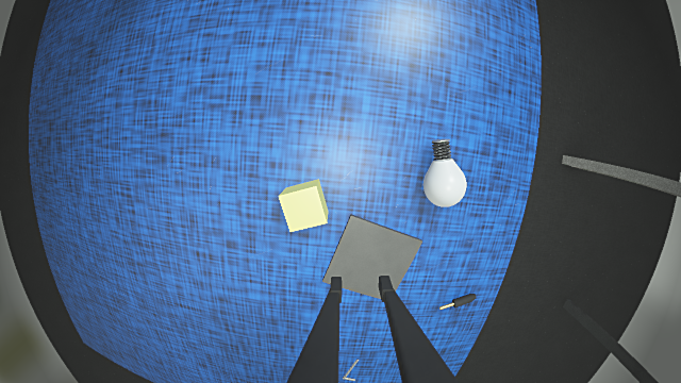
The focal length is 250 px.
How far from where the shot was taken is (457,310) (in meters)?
0.265

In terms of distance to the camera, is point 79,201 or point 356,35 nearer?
point 356,35

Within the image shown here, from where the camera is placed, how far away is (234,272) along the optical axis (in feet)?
0.816

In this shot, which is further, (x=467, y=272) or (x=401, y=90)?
(x=467, y=272)

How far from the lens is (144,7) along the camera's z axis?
6.97 inches

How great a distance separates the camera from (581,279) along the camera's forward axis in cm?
124.9

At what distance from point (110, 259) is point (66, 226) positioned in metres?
0.125

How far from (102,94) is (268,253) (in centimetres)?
29.0

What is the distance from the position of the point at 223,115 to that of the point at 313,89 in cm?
8.6

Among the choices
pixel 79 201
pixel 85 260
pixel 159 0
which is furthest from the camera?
pixel 85 260

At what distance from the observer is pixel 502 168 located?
0.743ft

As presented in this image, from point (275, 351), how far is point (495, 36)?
0.450 metres

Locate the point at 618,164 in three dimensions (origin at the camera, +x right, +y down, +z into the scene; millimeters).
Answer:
(2048, -200, 1048)

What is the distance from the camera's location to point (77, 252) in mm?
247

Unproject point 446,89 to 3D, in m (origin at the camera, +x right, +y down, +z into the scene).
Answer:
(0.098, -0.094, 0.209)

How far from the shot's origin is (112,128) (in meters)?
0.209

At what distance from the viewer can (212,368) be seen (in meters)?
0.291

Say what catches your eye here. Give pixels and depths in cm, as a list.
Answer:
- tile (370, 256): 23.9 cm
- plug (460, 301): 25.1 cm
- bulb (444, 177): 19.3 cm
- cube (304, 205): 20.0 cm
- hex key (350, 370): 28.2 cm
